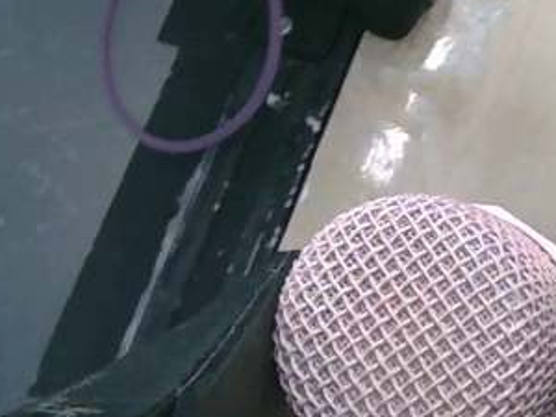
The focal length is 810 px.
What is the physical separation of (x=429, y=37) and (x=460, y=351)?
413mm

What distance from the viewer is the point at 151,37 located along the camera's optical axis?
0.555m

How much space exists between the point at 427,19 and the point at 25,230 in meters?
0.288

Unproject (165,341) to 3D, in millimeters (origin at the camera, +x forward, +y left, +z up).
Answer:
(106, 13, -17)

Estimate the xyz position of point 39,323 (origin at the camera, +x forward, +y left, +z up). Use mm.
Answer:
(536, 140, -69)

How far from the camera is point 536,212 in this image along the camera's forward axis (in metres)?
0.453

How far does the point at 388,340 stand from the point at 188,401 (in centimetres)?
3.7

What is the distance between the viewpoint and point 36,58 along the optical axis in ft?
1.904

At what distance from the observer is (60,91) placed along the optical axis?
56.8 centimetres

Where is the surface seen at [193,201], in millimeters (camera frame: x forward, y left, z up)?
(521, 49, 5)

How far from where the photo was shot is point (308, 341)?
0.390ft

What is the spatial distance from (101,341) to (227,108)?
0.527 feet

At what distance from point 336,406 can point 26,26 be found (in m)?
0.527

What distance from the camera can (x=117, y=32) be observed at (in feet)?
1.852

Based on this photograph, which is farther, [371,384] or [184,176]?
[184,176]

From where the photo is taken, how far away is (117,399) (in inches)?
3.44

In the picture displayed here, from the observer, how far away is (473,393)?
0.110 metres

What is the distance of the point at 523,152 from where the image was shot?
1.518 ft

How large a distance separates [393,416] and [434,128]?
1.277ft
